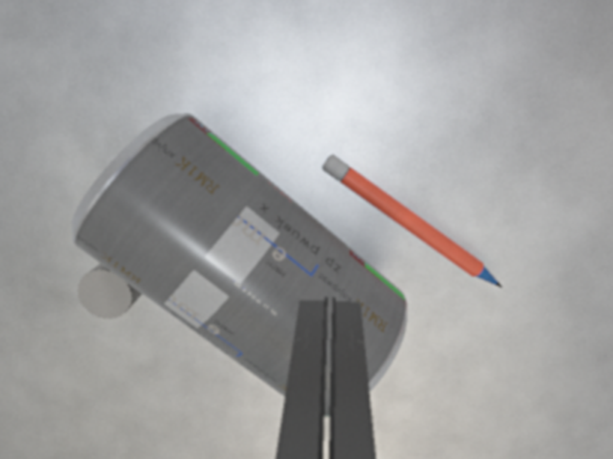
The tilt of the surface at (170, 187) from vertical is 59 deg.
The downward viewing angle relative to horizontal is 73 deg.
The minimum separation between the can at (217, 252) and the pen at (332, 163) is 0.8 inches.
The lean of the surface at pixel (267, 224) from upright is 39 deg.
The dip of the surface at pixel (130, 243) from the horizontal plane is 10 deg.
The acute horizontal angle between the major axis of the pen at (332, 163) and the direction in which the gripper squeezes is 35 deg.
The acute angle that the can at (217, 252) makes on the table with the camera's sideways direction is 41 deg.
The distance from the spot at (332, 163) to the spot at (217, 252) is 2.8 inches.
